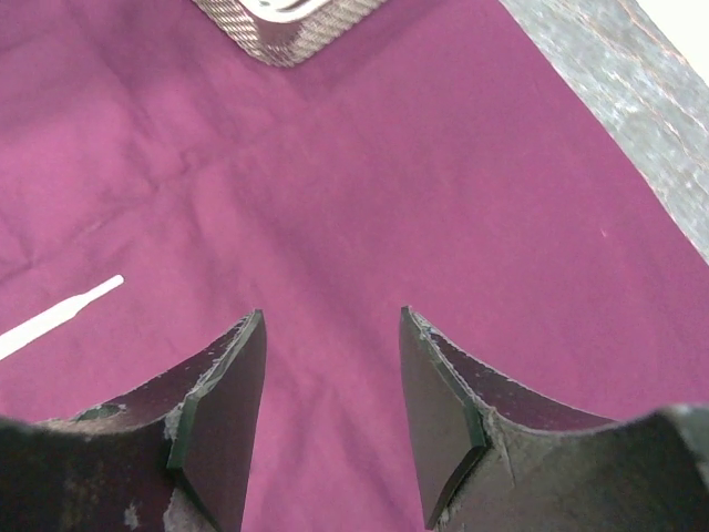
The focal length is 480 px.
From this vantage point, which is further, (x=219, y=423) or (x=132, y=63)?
(x=132, y=63)

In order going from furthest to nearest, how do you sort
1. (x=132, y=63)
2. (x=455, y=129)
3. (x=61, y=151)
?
(x=455, y=129), (x=132, y=63), (x=61, y=151)

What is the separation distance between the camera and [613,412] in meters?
0.342

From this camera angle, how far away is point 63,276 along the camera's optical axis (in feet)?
0.938

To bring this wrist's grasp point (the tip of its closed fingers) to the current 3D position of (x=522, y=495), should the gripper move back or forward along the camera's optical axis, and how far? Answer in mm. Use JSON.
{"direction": "back", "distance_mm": 93}

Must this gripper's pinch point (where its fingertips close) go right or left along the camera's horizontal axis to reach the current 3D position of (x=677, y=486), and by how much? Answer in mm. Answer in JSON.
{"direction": "right", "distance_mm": 30}

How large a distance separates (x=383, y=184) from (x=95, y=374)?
0.224m

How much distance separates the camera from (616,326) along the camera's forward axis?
0.358 m

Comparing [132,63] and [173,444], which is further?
[132,63]

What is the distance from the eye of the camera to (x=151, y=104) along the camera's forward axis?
32.1 cm

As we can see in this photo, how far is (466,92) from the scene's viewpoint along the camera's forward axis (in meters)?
0.377

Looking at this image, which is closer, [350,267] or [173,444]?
[173,444]

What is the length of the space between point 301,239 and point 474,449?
0.262m

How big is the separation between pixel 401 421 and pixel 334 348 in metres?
0.064

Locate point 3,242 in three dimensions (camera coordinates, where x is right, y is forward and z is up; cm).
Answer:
(-21.5, 28.3, 1.5)

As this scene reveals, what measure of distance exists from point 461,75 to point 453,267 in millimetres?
156

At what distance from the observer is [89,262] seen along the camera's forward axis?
0.291 m

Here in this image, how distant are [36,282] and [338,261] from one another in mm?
188

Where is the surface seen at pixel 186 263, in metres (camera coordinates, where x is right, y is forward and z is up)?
(-0.108, 0.303, 0.002)

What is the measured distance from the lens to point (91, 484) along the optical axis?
49 millimetres

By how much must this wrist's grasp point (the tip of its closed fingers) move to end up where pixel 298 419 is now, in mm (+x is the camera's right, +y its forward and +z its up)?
(-28, 147, -78)

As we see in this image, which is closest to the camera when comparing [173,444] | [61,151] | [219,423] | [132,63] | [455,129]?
[173,444]

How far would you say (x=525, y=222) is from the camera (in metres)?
0.361

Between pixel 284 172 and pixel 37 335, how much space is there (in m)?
0.184

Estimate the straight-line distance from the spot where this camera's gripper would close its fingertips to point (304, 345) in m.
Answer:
0.164

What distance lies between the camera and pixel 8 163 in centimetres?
29.4

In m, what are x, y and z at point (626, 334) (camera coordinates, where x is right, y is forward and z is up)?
(0.200, 0.358, -0.050)
